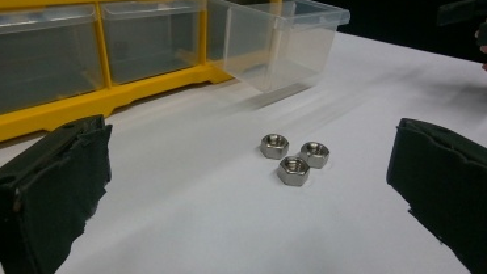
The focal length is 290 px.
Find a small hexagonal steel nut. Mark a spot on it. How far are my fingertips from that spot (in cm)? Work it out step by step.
Where the fingertips would meet: at (246, 135), depth ~ 11.4 cm
Small hexagonal steel nut: at (315, 152), depth ~ 24.3 cm
Forward = object depth - fingertip depth = 24.3 - 11.4 = 12.9 cm
Right of the fingertips ~ 7.0 cm
Down from the fingertips ~ 2.3 cm
Distance = sqrt(forward**2 + right**2 + down**2) = sqrt(12.9**2 + 7.0**2 + 2.3**2) = 14.9 cm
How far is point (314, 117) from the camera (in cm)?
30.7
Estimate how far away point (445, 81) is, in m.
0.41
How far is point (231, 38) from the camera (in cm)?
31.3
